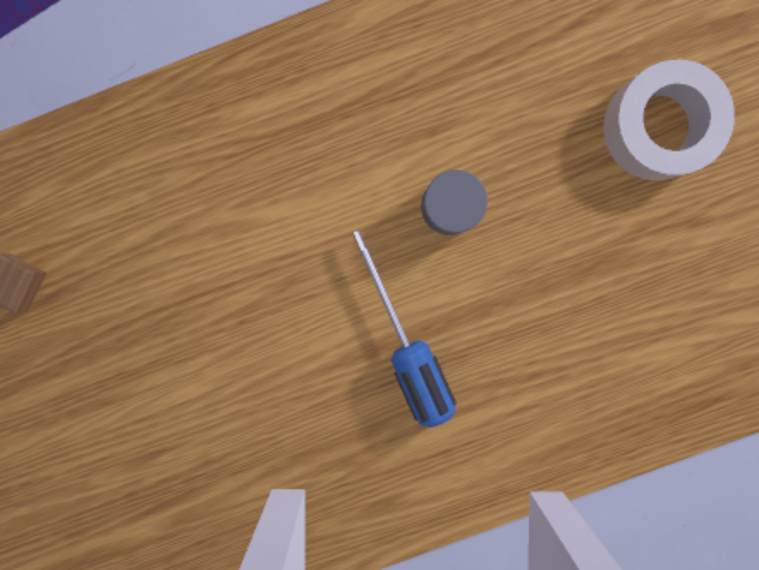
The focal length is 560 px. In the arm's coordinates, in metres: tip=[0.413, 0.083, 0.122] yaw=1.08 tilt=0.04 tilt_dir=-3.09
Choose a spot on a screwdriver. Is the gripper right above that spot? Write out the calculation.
Screwdriver: pixel (414, 364)
Going straight down, the gripper lands at: (396, 375)
Error right in the picture ≈ 0.009 m
Error up in the picture ≈ 0.007 m
Picture right, in the arm's axes = (cos(yaw), sin(yaw)) = (cos(1.08), sin(1.08)) = (0.471, 0.882)
Picture up, in the arm's axes = (-sin(yaw), cos(yaw)) = (-0.882, 0.471)
Move = error right × picture right + error up × picture up = 0.009 × (0.471, 0.882) + 0.007 × (-0.882, 0.471) = (-0.002, 0.011) m
Target = tip + move = (0.413, 0.083) + (-0.002, 0.011) = (0.411, 0.094) m
Length of the move = √((-0.002)² + 0.011²) = 0.011 m
Lined up (within 0.02 m)? 0.011 < 0.02, so yes
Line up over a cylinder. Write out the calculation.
Cylinder: pixel (454, 203)
Going straight down, the gripper lands at: (396, 375)
Error right in the picture ≈ 0.025 m
Error up in the picture ≈ 0.085 m
Picture right, in the arm's axes = (cos(yaw), sin(yaw)) = (cos(1.08), sin(1.08)) = (0.471, 0.882)
Picture up, in the arm's axes = (-sin(yaw), cos(yaw)) = (-0.882, 0.471)
Move = error right × picture right + error up × picture up = 0.025 × (0.471, 0.882) + 0.085 × (-0.882, 0.471) = (-0.063, 0.062) m
Target = tip + move = (0.413, 0.083) + (-0.063, 0.062) = (0.350, 0.145) m
Length of the move = √((-0.063)² + 0.062²) = 0.088 m
Lined up before the move (within 0.02 m)? 0.088 ≥ 0.02, so no
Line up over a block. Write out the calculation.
Block: pixel (11, 284)
Going straight down, the gripper lands at: (396, 375)
Error right in the picture ≈ -0.195 m
Error up in the picture ≈ 0.043 m
Picture right, in the arm's axes = (cos(yaw), sin(yaw)) = (cos(1.08), sin(1.08)) = (0.471, 0.882)
Picture up, in the arm's axes = (-sin(yaw), cos(yaw)) = (-0.882, 0.471)
Move = error right × picture right + error up × picture up = -0.195 × (0.471, 0.882) + 0.043 × (-0.882, 0.471) = (-0.130, -0.152) m
Target = tip + move = (0.413, 0.083) + (-0.130, -0.152) = (0.283, -0.069) m
Length of the move = √((-0.130)² + (-0.152)²) = 0.200 m
Lined up before the move (within 0.02 m)? 0.200 ≥ 0.02, so no
